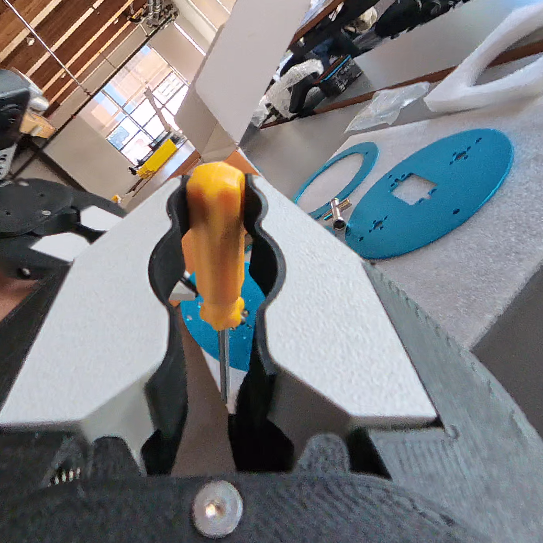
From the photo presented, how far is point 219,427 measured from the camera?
27.8 centimetres

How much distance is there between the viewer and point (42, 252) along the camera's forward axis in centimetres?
23.8

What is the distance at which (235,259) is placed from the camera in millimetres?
138

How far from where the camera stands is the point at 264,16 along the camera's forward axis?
0.473 m

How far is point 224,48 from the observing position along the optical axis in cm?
46.7

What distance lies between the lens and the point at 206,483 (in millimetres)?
56

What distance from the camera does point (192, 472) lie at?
267 millimetres

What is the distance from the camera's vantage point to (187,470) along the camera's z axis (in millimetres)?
272

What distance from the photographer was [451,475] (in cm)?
6.4
